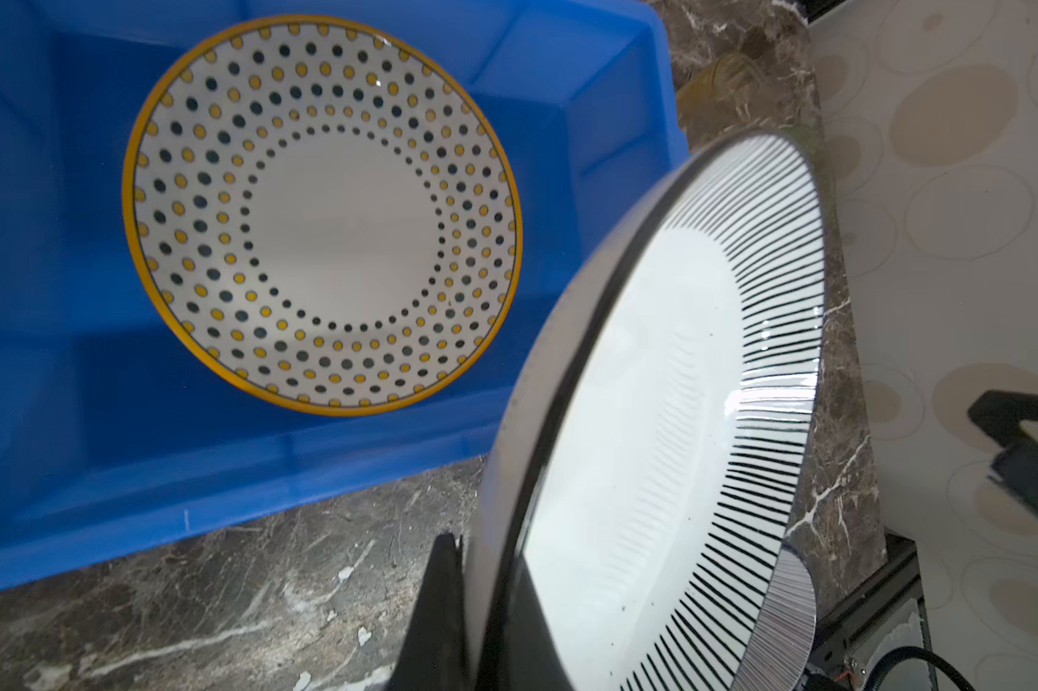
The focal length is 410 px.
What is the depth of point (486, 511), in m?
0.071
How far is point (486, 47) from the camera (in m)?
0.270
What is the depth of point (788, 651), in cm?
31.4
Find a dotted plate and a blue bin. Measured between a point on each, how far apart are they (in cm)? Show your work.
Dotted plate: pixel (322, 204), depth ≈ 24.4 cm
Blue bin: pixel (78, 448), depth ≈ 20.1 cm
Difference across the image ≈ 16.1 cm
Depth difference = 24.4 − 20.1 = 4.3 cm
Distance = √(difference across the image² + depth difference²) = √(16.1² + 4.3²) = 16.7 cm
